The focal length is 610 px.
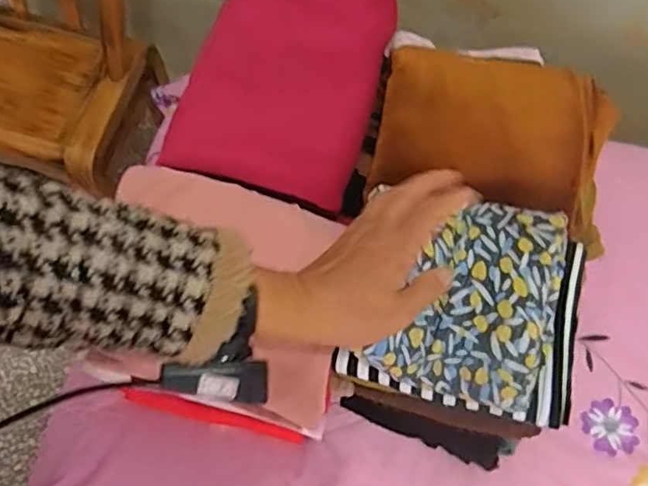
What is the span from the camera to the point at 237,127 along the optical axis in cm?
59.3

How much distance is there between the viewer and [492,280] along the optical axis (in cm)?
49.6

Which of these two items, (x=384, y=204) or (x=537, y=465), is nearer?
(x=384, y=204)

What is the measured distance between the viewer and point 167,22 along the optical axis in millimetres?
1244

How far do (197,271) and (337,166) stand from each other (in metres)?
0.261

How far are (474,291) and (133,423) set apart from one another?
0.416 meters

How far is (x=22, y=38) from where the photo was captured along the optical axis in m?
1.093

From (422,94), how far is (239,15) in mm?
206

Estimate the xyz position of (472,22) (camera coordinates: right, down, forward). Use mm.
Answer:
(248, -369, 1039)

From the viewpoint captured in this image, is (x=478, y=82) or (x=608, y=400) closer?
(x=478, y=82)

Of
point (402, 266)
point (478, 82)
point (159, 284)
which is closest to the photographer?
point (159, 284)

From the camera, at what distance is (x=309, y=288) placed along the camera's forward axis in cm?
41.0

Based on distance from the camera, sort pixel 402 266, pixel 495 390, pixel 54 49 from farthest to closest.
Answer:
pixel 54 49
pixel 495 390
pixel 402 266

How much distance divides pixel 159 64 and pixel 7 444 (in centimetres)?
76.9

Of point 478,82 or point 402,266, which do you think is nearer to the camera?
point 402,266

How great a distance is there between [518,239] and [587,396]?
0.310 m

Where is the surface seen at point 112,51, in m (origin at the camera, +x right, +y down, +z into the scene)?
(-0.349, -0.314, 1.010)

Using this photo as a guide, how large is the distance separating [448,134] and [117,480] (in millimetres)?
503

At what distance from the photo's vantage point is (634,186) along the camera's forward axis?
778 mm

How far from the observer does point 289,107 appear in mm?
596

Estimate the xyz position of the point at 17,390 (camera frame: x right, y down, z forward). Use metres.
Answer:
(-0.611, 0.296, 1.194)

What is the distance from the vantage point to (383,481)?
0.671 m

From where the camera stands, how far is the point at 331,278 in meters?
0.412
